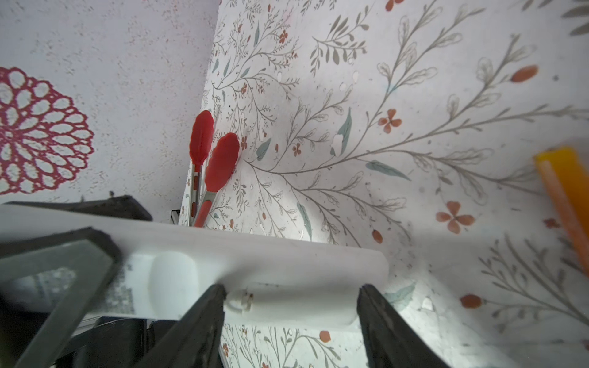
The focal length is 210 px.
The camera is separated from the spot at (x=394, y=259) by 122 millimeters.
Between the spot at (x=62, y=241) and the spot at (x=503, y=117), the one closer to the camera is the spot at (x=62, y=241).
The camera is separated from the spot at (x=226, y=101) by 336 millimeters.
From where the picture was taken, the spot at (x=72, y=173) is about 416 millimeters away.
The spot at (x=529, y=180) sits 85 millimeters from the camera.
